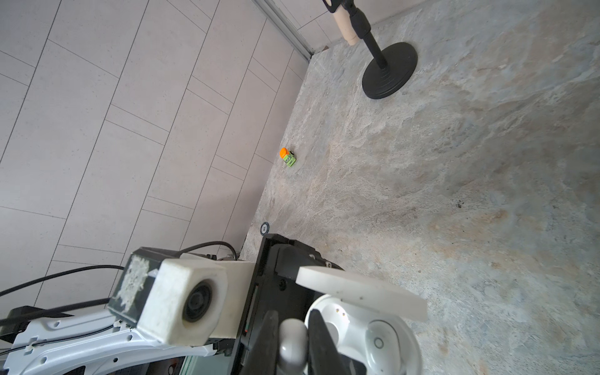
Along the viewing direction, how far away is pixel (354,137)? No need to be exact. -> about 49 cm
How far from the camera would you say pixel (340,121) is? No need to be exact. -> about 54 cm
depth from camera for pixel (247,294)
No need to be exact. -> about 16 cm
